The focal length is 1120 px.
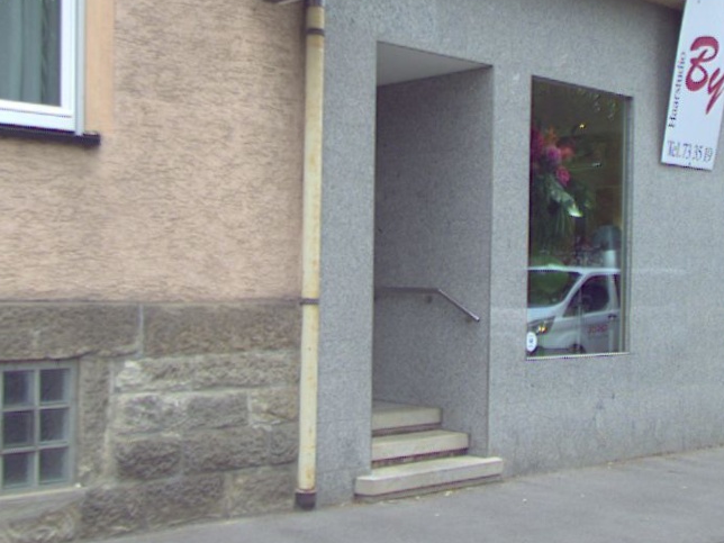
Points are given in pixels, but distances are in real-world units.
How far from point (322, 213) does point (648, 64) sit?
159 inches

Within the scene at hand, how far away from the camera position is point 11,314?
5494mm

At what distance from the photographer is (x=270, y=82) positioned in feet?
22.2

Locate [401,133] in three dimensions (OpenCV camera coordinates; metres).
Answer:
(0.30, -1.04, 8.90)

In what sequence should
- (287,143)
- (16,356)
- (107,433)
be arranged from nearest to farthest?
(16,356) < (107,433) < (287,143)

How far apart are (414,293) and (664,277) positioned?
246 centimetres

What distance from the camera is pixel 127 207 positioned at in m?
6.09

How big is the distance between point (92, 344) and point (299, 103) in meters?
2.04

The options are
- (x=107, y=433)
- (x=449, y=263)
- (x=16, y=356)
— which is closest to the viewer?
(x=16, y=356)

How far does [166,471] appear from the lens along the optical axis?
624 centimetres

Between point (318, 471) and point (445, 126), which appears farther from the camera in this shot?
point (445, 126)

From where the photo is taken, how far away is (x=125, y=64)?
6.03 meters

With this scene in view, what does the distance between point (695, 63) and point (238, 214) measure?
5.09 metres

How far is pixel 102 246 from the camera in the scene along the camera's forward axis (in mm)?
5975

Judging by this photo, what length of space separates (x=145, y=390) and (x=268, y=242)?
4.03ft

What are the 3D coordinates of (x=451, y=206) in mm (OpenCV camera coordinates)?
(658, -472, 8546)

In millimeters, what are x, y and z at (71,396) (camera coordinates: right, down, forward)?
(-1548, 637, 5802)

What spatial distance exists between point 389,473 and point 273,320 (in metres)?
1.33

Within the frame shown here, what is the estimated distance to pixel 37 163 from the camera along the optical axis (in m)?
5.67

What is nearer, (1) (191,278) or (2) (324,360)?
(1) (191,278)

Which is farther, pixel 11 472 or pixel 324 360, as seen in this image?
pixel 324 360

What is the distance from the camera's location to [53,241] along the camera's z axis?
5.76 m

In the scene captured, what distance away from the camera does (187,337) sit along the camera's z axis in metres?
6.29
